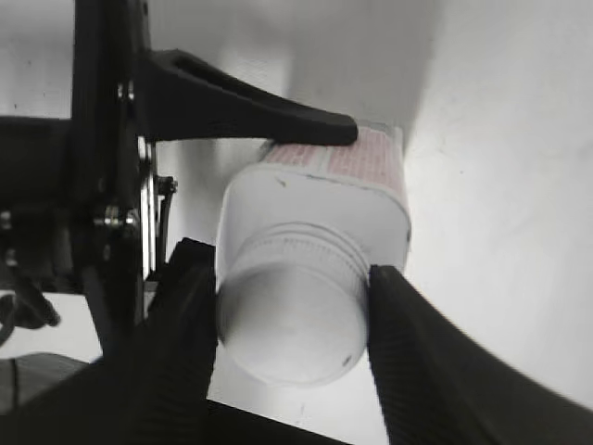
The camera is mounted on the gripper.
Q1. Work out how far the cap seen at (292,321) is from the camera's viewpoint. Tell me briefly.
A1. 4.3 in.

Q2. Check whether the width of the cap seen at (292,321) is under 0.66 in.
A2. No.

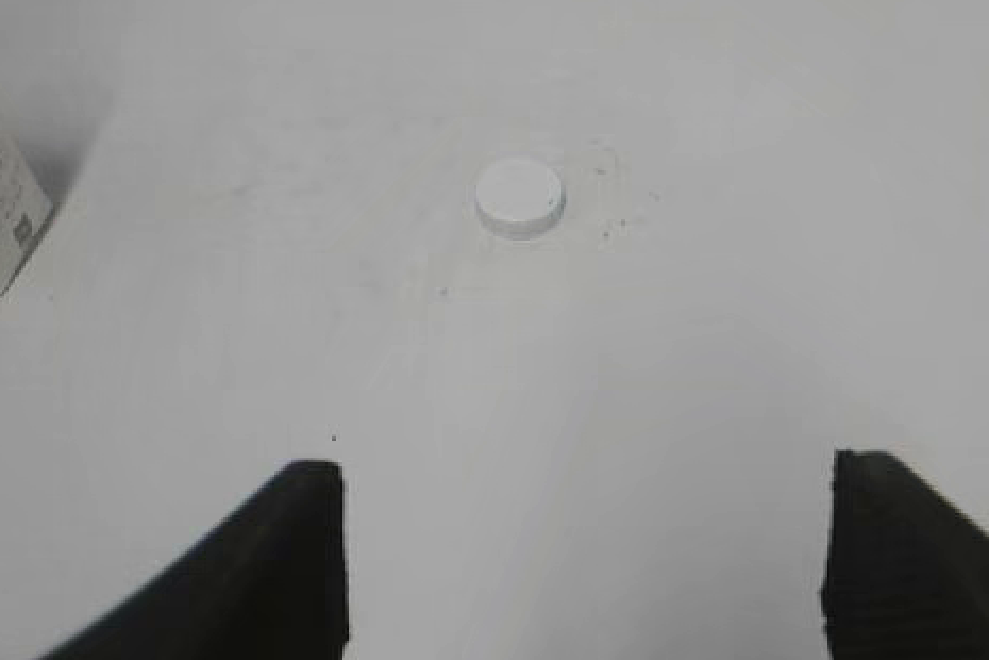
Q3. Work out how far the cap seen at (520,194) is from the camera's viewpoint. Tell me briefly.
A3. 18.0 in.

